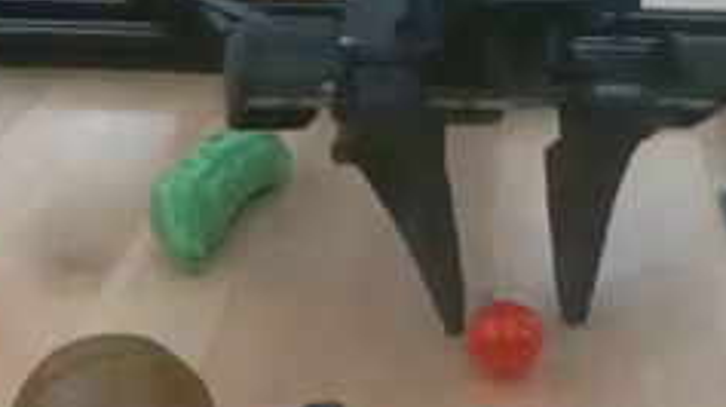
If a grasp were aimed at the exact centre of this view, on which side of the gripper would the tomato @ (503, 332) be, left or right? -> right
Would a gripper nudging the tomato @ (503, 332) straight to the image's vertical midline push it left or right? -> left
